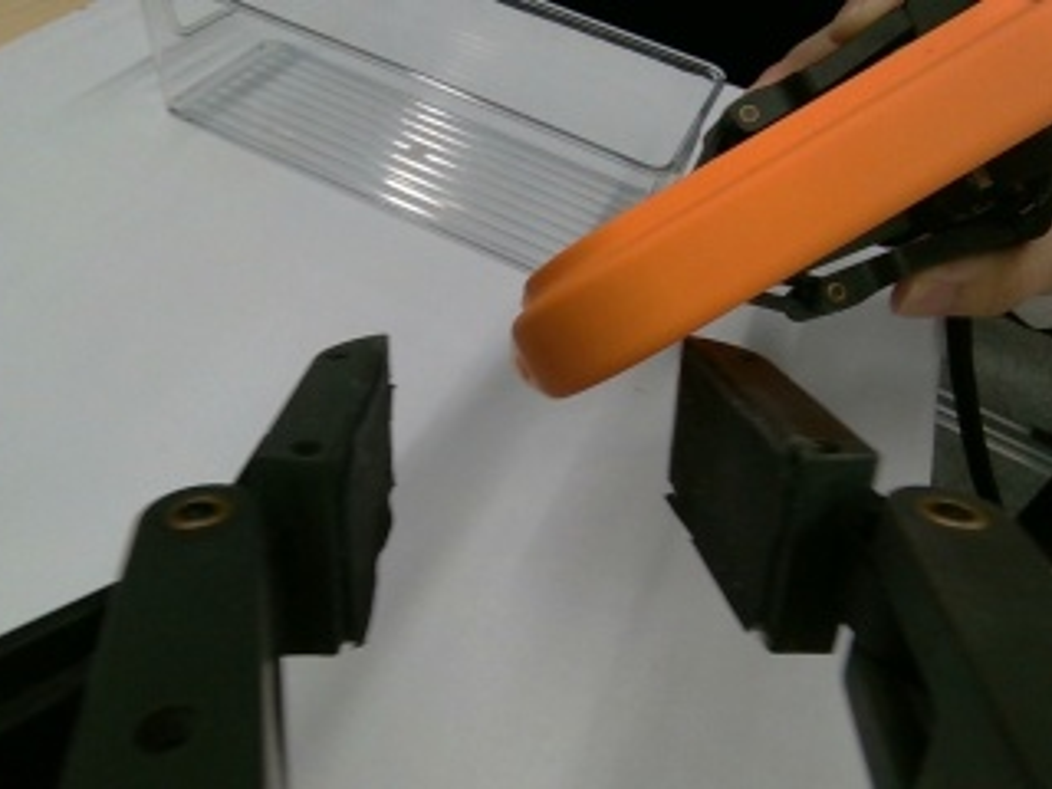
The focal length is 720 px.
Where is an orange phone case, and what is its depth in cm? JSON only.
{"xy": [1010, 67], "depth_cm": 7.1}
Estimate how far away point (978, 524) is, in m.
0.069
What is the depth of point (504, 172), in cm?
37.6
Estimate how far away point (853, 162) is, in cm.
7.2
